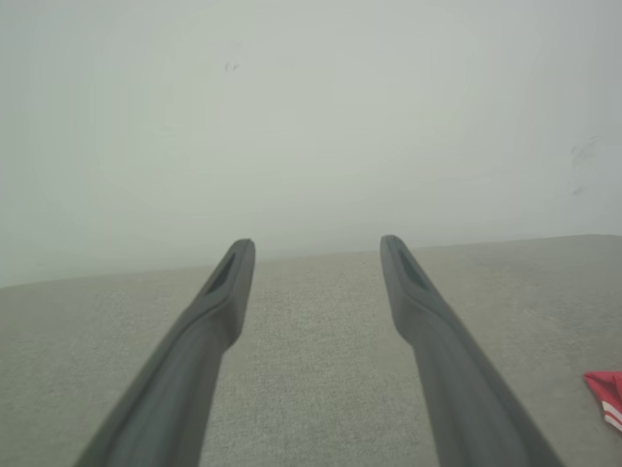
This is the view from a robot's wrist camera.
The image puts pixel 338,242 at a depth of 65 cm.
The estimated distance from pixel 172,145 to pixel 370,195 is 36 cm.
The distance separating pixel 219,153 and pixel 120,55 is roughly 19 cm.
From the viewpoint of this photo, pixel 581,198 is 68 cm away.
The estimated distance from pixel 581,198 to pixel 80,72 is 101 cm.
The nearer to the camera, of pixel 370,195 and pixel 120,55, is pixel 120,55.
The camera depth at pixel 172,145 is 53 cm.
